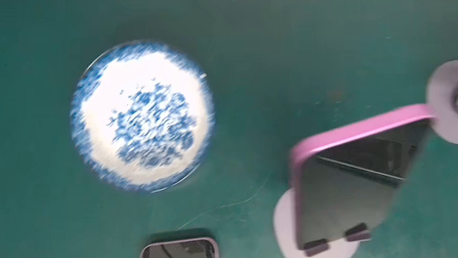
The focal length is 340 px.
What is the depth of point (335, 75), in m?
0.35
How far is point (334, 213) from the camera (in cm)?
22.2
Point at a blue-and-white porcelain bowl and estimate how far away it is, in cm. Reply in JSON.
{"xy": [141, 115], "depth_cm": 32.6}
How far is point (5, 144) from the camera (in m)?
0.33
